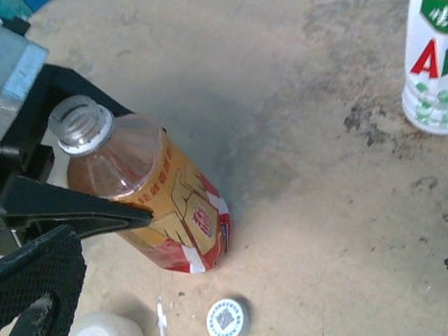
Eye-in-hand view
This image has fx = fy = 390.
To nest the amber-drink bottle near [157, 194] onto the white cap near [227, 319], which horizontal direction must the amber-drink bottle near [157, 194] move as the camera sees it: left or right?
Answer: right
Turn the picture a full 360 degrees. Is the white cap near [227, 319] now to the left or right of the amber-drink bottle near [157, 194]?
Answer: right
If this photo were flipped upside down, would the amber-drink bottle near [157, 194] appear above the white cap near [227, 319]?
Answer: no
